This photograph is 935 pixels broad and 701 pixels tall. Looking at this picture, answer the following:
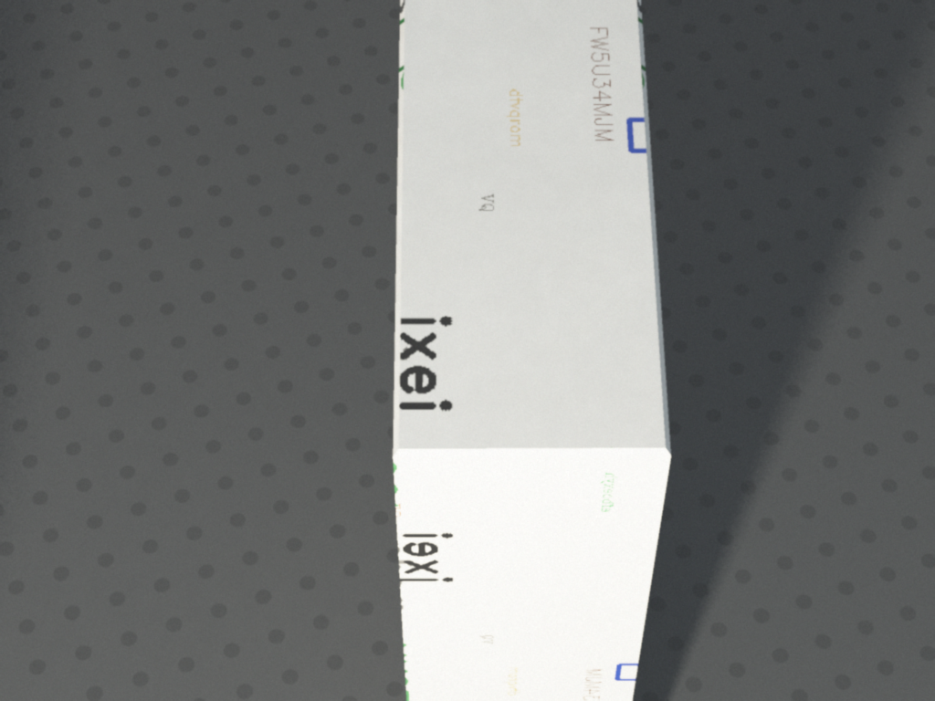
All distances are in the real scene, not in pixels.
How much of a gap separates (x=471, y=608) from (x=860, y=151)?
0.245 m

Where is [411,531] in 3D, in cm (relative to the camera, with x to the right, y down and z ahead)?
(-0.9, 2.8, 33.6)

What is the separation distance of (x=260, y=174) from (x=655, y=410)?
0.839 feet

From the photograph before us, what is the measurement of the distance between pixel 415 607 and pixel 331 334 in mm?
179

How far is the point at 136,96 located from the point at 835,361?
197 mm

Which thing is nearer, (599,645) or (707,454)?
(599,645)

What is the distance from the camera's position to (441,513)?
33.2 cm

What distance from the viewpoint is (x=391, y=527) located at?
0.500m

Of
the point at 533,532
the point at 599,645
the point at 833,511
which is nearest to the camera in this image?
the point at 533,532

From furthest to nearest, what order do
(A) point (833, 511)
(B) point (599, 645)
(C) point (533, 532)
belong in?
(A) point (833, 511), (B) point (599, 645), (C) point (533, 532)

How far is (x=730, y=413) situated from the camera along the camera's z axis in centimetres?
51.7

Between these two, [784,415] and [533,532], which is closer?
[533,532]

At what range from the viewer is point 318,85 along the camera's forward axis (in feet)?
1.880

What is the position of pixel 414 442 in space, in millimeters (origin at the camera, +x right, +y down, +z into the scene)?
(-8, 14, 317)

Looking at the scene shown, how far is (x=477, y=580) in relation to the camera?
1.150 ft

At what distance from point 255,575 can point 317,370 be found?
0.057 meters

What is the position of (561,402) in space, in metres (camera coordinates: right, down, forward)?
(0.014, 0.008, 0.321)

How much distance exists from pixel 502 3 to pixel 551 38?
11mm

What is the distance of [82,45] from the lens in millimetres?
581

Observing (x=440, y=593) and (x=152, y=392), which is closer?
(x=440, y=593)

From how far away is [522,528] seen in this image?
0.336m

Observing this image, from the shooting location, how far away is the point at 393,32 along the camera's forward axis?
58.3 cm

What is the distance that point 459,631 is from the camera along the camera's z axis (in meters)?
0.366
